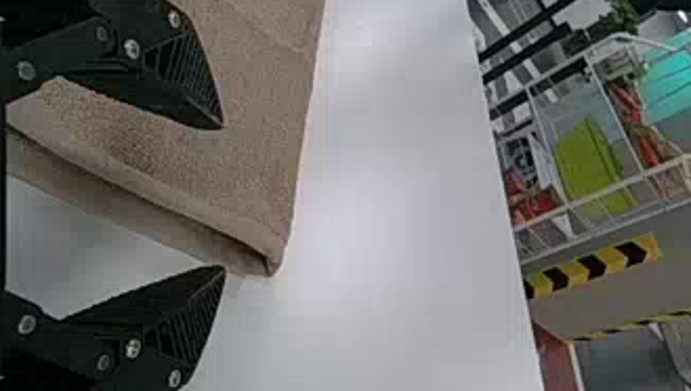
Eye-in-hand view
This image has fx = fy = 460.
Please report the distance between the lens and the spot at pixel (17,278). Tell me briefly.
Somewhere near 188 millimeters.
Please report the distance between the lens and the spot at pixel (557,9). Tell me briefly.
Somewhere near 2126 millimeters.
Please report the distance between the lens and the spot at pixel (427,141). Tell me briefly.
Somewhere near 527 millimeters.
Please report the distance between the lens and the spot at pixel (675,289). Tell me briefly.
Somewhere near 2191 millimeters.
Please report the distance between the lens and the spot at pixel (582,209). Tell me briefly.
Somewhere near 1652 millimeters.
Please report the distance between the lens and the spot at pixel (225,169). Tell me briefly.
Somewhere near 273 millimeters.
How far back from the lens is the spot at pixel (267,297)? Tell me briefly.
Approximately 269 millimeters.
